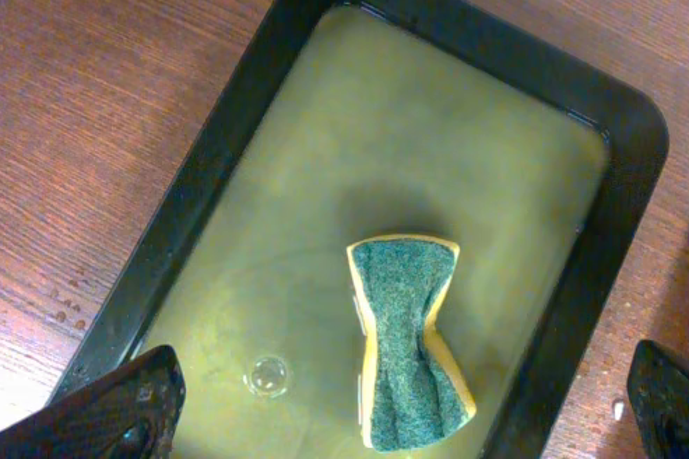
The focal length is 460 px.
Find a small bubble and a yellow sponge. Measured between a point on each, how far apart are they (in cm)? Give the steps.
Small bubble: at (264, 372), depth ≈ 21.9 cm
Yellow sponge: at (408, 340), depth ≈ 20.0 cm
Offset across the image ≈ 7.3 cm
Depth offset = 21.9 − 20.0 = 1.9 cm
Distance = √(offset across the image² + depth offset²) = √(7.3² + 1.9²) = 7.5 cm
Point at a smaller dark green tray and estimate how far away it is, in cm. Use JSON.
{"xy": [227, 122], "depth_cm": 20.2}
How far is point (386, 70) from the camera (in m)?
0.239
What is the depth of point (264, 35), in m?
0.199
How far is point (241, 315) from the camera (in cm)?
22.1
